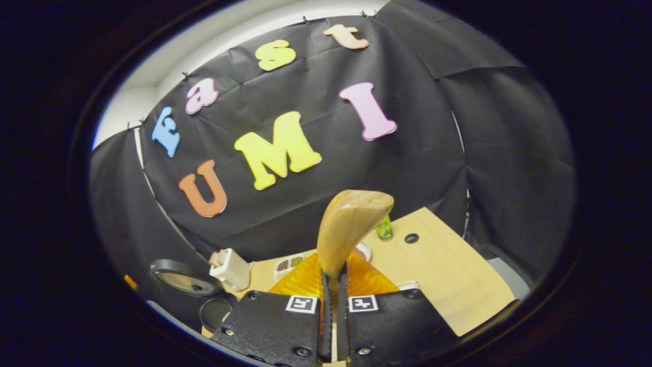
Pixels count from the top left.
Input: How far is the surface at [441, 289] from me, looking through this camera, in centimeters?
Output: roughly 27.2 cm
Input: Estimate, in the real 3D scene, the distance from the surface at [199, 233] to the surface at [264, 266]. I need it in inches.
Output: roughly 18.2 in
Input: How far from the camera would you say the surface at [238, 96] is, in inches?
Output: roughly 24.8 in
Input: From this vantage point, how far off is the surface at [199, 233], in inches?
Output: roughly 28.3 in
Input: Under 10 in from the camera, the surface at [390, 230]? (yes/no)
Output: no
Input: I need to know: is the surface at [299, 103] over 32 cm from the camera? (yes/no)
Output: yes
